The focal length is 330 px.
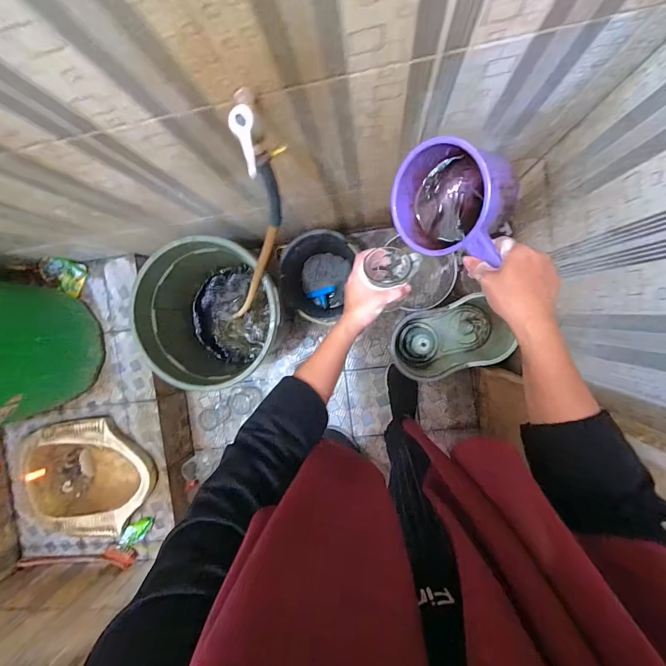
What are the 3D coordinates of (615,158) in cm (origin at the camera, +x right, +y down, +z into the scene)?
(46.4, -28.6, 55.0)

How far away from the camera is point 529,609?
0.192 meters

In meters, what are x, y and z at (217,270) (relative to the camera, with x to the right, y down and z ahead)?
(-0.387, -0.209, 1.119)

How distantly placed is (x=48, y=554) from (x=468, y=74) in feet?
6.026

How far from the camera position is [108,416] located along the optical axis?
117.3cm

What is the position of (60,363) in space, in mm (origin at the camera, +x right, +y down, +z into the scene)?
(-954, 108, 1171)

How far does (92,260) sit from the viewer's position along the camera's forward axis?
1.108 metres

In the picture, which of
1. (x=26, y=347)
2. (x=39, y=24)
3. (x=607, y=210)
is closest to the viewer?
(x=39, y=24)

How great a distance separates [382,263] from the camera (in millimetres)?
537

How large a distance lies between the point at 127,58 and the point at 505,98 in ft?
1.715

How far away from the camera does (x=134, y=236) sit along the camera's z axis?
983 millimetres

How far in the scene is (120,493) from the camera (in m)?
1.247

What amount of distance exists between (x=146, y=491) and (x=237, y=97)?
119.8 centimetres

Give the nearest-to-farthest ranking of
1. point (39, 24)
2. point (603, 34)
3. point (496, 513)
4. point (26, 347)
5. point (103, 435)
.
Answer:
point (496, 513)
point (39, 24)
point (603, 34)
point (26, 347)
point (103, 435)

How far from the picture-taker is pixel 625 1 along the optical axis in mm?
373

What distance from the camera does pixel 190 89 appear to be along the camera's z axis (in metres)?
0.424

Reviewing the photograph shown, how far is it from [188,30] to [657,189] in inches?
24.96

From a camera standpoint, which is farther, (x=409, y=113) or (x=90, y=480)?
(x=90, y=480)

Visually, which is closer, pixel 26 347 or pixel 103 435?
pixel 26 347

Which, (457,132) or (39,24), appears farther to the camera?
(457,132)

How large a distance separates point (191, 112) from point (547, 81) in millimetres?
518

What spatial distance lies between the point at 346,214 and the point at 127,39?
2.284ft

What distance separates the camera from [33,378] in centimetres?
105.8
